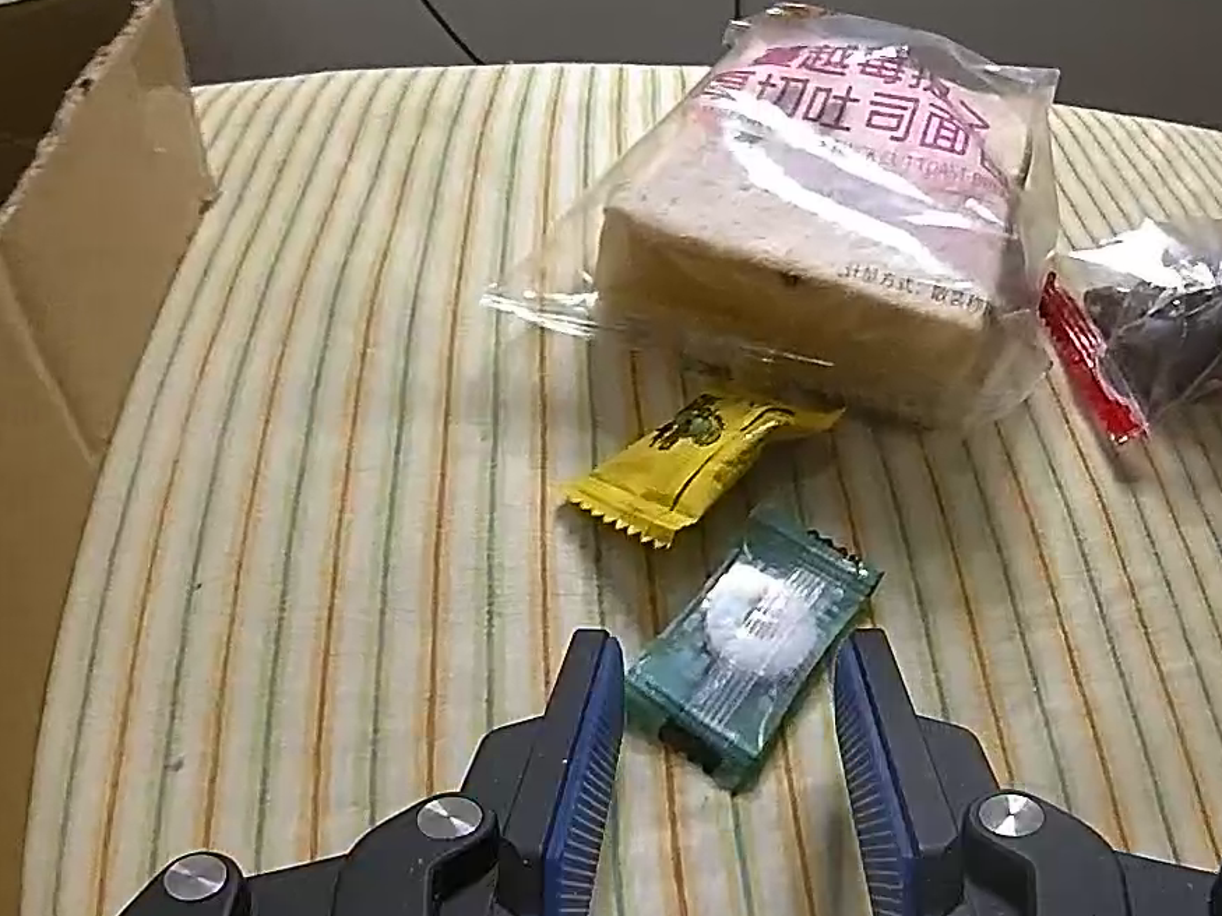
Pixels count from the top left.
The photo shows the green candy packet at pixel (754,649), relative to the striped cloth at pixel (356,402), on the right.
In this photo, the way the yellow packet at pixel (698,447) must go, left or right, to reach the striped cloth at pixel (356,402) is left.
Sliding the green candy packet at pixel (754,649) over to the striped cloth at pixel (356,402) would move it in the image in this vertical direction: up.
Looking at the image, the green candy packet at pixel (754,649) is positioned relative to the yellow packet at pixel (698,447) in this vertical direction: down.
